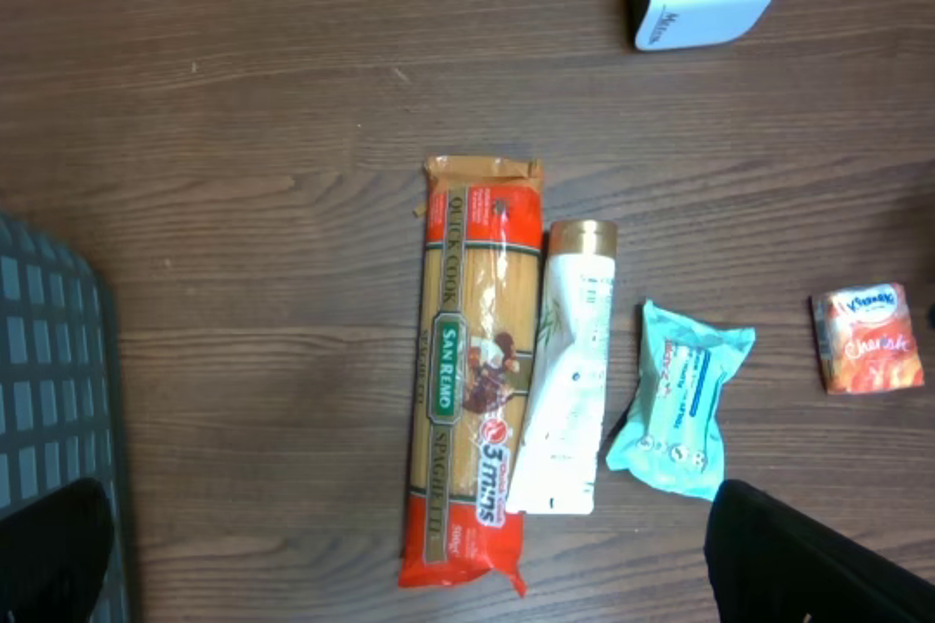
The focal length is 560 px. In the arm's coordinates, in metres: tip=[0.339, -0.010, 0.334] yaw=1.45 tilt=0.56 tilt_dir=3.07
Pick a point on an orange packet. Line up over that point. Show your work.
Orange packet: pixel (861, 314)
Where the gripper would land: (412, 402)
Error right in the image ≈ 0.319 m
Error up in the image ≈ 0.066 m
Image right, in the arm's axes = (cos(yaw), sin(yaw)) = (cos(1.45), sin(1.45)) = (0.121, 0.993)
Image up, in the arm's axes = (-sin(yaw), cos(yaw)) = (-0.993, 0.121)
Move = error right * image right + error up * image up = 0.319 * (0.121, 0.993) + 0.066 * (-0.993, 0.121) = (-0.027, 0.325) m
New position = tip + move = (0.339, -0.010) + (-0.027, 0.325) = (0.312, 0.315) m
Distance to move = sqrt((-0.027)^2 + 0.325^2) = 0.326 m
Already lined up (within 0.02 m)? 0.326 >= 0.02, so no
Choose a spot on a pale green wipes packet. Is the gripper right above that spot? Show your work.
Pale green wipes packet: pixel (669, 449)
Where the gripper would land: (412, 402)
Error right in the image ≈ 0.182 m
Error up in the image ≈ -0.029 m
Image right, in the arm's axes = (cos(yaw), sin(yaw)) = (cos(1.45), sin(1.45)) = (0.121, 0.993)
Image up, in the arm's axes = (-sin(yaw), cos(yaw)) = (-0.993, 0.121)
Move = error right * image right + error up * image up = 0.182 * (0.121, 0.993) + (-0.029) * (-0.993, 0.121) = (0.051, 0.177) m
New position = tip + move = (0.339, -0.010) + (0.051, 0.177) = (0.390, 0.167) m
Distance to move = sqrt(0.051^2 + 0.177^2) = 0.184 m
Lined up (within 0.02 m)? 0.184 >= 0.02, so no
